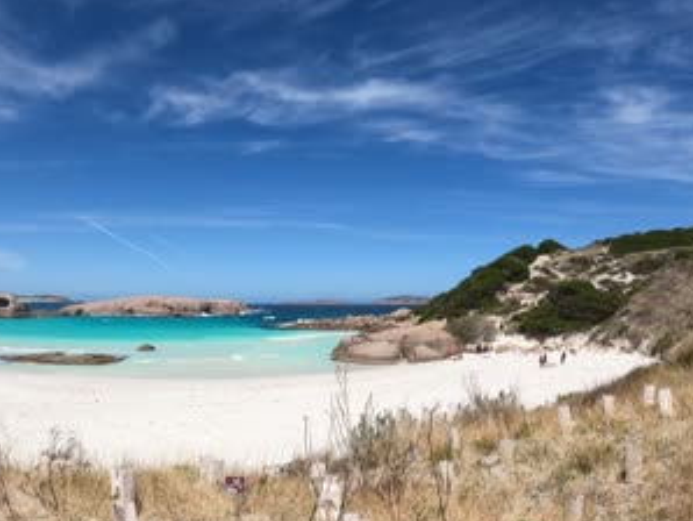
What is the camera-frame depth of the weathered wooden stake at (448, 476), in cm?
563.5
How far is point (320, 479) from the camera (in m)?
5.762
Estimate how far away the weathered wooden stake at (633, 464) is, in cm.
602.0
